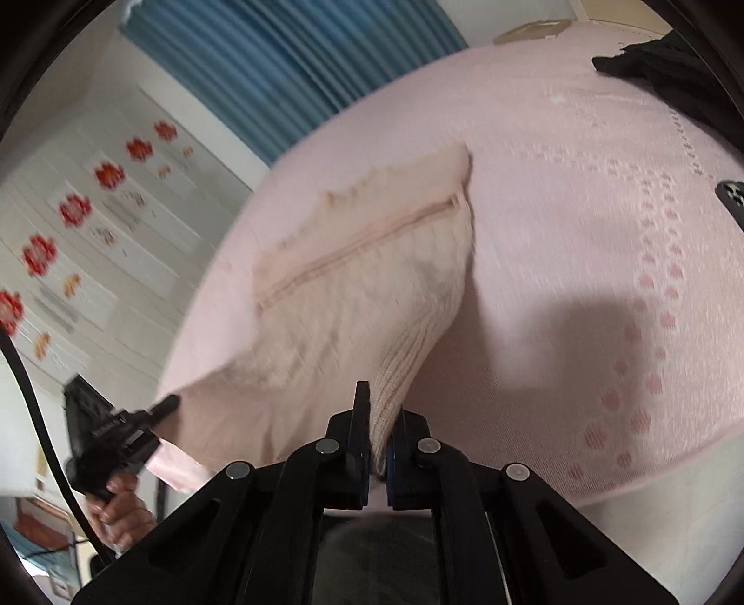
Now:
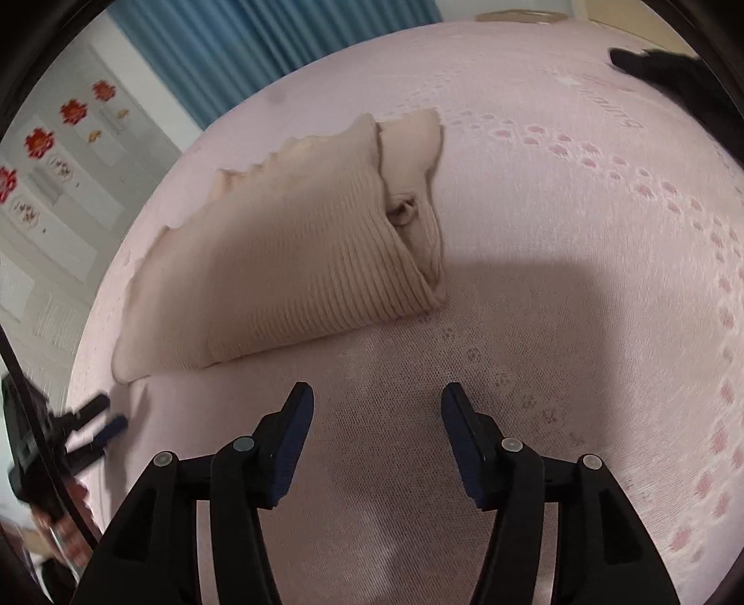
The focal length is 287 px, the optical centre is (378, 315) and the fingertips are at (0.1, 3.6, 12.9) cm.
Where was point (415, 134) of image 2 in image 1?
[453, 160]
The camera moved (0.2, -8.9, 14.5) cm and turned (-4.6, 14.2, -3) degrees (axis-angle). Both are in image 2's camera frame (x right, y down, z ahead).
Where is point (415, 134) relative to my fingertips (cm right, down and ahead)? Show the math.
Same point in image 1: (453, 160)
Lens distortion: too large to triangulate
Depth ~ 20.6 cm
Right of the camera ~ 3.1 cm
Down from the camera ~ -15.3 cm
Offset = (right, down, depth) - fingertips = (3.1, -15.3, 20.6) - (0.1, 3.6, 12.9) = (3.0, -18.9, 7.7) cm
Between the fingers? no
